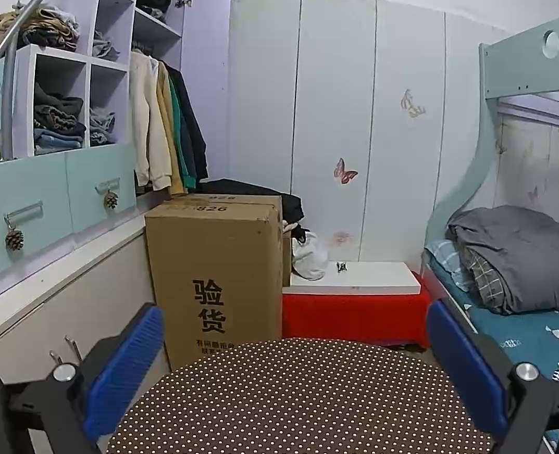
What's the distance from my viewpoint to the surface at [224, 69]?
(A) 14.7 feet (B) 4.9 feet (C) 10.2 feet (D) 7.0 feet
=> B
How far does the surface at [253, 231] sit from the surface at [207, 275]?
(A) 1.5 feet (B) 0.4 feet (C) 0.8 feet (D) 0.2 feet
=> C
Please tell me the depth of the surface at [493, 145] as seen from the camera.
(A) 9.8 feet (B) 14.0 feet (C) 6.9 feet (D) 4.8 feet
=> D
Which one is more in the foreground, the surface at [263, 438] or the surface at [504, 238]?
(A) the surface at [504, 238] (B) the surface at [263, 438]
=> B
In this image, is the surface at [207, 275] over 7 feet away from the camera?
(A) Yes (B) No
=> B
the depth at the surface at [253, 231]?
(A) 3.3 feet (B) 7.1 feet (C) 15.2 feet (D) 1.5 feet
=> A
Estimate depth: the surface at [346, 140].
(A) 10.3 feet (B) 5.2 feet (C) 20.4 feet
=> B
